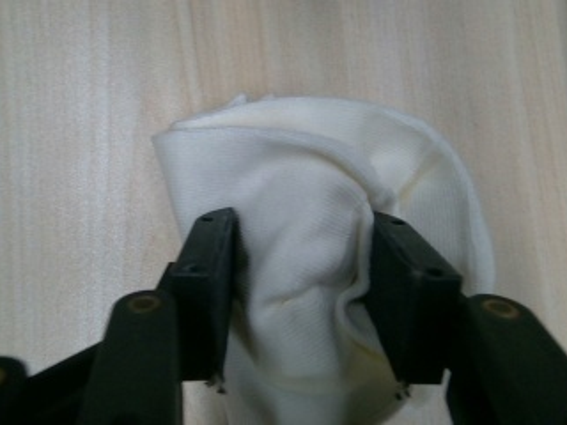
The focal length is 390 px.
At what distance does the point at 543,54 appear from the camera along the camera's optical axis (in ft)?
0.424

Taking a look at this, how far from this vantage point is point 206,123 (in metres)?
0.091

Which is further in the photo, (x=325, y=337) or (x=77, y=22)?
(x=77, y=22)

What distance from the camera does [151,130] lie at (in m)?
0.112

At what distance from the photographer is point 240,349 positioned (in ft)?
0.280

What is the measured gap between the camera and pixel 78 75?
4.35 inches

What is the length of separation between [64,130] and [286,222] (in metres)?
0.074

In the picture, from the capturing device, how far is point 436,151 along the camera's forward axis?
0.095 meters

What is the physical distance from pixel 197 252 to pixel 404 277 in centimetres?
3.9

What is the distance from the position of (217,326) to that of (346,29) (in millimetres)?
99

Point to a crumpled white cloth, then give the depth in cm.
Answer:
[328, 266], 8.4 cm

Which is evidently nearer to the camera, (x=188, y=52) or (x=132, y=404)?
(x=132, y=404)

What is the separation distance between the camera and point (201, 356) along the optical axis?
0.070m

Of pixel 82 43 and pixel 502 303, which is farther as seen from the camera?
pixel 82 43

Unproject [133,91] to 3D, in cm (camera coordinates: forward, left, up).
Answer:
(11.2, 4.5, 3.6)

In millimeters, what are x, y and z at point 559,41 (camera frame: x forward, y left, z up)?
(130, -89, 56)

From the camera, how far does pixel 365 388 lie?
0.086m

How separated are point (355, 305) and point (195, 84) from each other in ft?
0.256
